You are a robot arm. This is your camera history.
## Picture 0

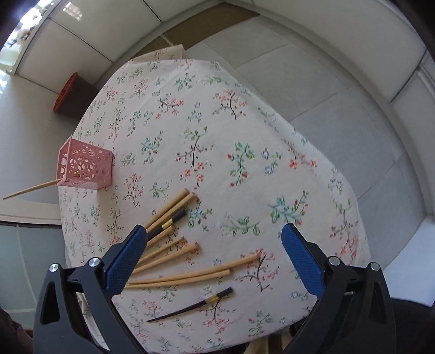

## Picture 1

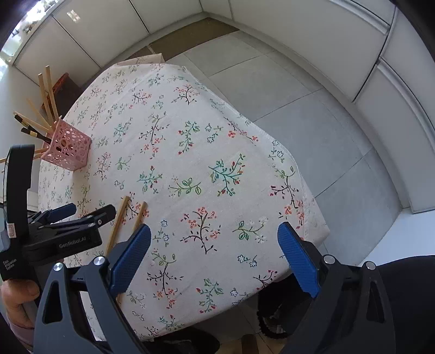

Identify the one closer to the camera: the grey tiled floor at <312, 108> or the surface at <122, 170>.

the surface at <122, 170>

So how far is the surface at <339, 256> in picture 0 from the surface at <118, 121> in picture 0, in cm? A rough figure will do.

about 44 cm

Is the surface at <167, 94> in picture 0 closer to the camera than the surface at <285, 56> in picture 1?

yep

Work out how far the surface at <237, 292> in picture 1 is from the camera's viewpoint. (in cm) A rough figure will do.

about 17 cm

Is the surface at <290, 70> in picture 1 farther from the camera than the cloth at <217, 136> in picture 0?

yep

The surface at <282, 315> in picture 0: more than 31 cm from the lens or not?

nope

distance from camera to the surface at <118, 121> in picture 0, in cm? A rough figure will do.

about 30 cm

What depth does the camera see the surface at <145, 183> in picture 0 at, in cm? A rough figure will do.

about 25 cm

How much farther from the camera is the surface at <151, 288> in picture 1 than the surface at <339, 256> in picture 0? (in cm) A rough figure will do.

5 cm

